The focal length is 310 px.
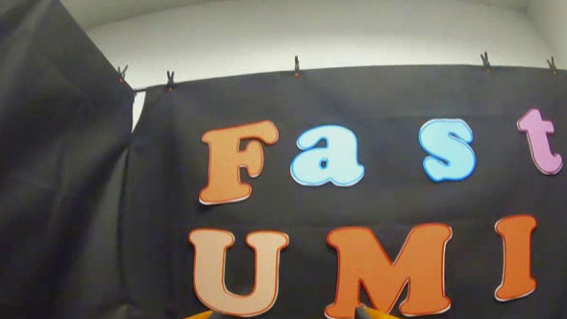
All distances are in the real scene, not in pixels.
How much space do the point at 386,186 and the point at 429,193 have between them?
0.120 m

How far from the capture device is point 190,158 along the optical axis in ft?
3.342

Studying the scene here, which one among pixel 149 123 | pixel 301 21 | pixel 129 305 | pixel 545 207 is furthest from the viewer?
pixel 301 21

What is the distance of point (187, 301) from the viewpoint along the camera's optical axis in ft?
2.641

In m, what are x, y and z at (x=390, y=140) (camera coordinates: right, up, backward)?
(0.313, 0.061, -0.848)

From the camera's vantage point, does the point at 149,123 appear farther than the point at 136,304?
Yes

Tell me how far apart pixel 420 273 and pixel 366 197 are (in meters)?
0.276

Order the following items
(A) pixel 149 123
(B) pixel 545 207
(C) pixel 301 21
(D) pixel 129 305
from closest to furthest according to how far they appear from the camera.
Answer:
(B) pixel 545 207
(D) pixel 129 305
(A) pixel 149 123
(C) pixel 301 21

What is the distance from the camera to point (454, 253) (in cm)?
65.4

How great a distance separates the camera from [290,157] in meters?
0.918

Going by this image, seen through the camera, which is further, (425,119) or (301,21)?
(301,21)

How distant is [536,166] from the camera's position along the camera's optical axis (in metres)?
0.619

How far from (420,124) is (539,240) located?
0.524 meters

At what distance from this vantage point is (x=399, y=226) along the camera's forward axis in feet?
2.406

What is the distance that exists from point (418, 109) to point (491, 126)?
23.9 cm

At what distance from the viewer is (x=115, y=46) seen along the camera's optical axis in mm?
2008

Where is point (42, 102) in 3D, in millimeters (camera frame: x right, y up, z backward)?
(-799, 211, -758)

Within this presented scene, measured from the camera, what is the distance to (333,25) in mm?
1717

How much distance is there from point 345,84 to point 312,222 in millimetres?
543

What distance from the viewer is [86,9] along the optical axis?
1.886 meters

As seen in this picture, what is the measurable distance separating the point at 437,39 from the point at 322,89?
109.6cm

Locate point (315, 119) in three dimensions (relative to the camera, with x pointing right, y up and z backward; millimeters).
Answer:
(103, 145, -959)
